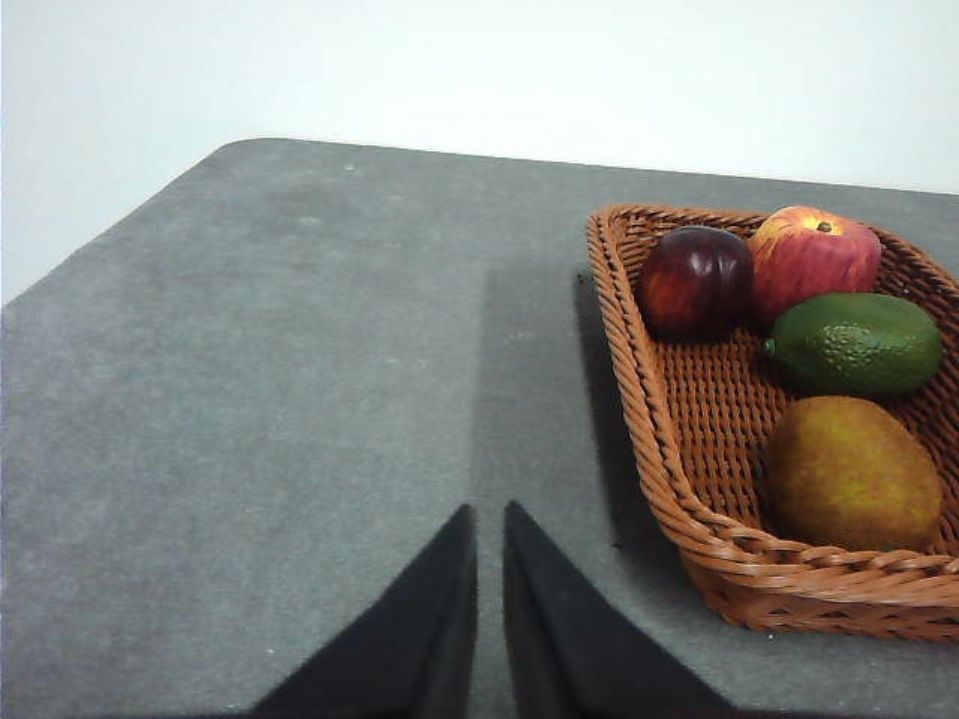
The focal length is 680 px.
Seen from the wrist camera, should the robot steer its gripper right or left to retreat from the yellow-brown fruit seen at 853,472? left
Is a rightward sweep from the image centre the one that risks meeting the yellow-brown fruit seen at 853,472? yes
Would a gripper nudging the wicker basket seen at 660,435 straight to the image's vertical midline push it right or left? left
